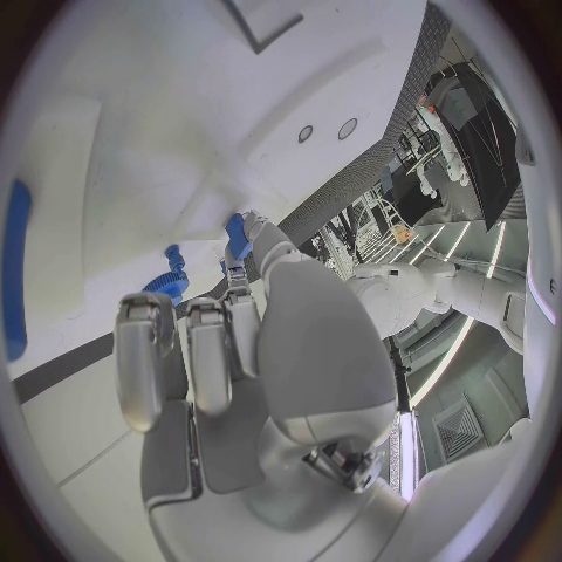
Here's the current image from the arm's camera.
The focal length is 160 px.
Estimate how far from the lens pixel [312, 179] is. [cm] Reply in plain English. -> The depth of pixel [312, 179] is 16.8 cm.
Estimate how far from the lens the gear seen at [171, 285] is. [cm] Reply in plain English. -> The depth of the gear seen at [171, 285] is 14.8 cm.
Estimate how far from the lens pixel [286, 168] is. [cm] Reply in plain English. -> The depth of pixel [286, 168] is 12.0 cm.
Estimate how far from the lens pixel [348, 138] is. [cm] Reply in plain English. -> The depth of pixel [348, 138] is 12.2 cm.
